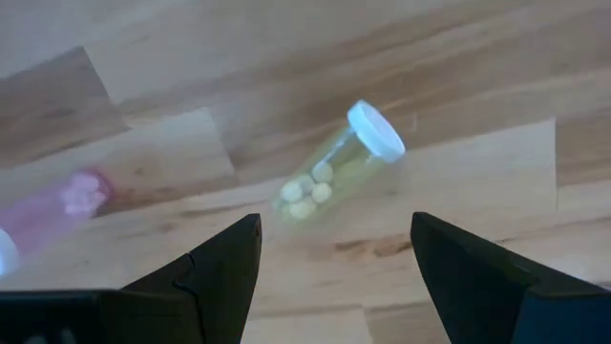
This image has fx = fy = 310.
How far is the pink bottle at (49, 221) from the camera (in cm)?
14.6
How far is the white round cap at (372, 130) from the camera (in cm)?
12.1
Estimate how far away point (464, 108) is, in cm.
13.0
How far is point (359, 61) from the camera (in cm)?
12.9
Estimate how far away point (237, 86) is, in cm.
14.3
